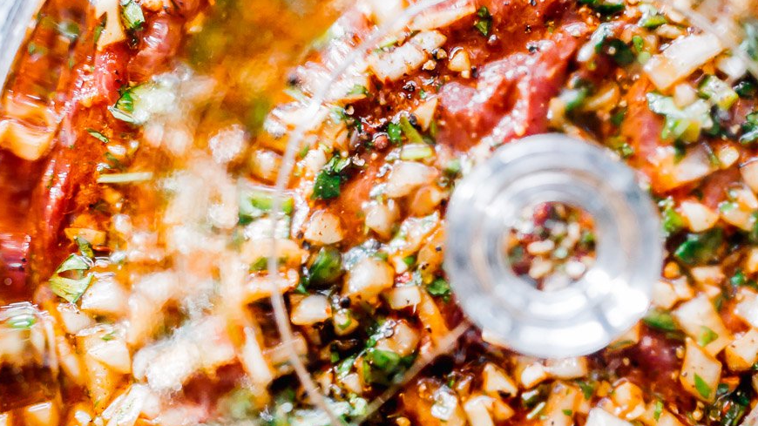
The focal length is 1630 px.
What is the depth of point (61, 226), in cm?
29.3
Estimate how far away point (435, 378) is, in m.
0.295
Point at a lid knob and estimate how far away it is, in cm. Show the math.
Location: (554, 302)
Endpoints: (519, 138), (587, 354)
Span in the image = √((587 − 519)² + (354 − 138)²) = 226 px
True span ≈ 4.2 cm
Distance from the camera = focal length × true span ÷ span in the image = 1630 × 4.2 ÷ 226 = 30.3 cm
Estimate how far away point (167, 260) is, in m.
0.294
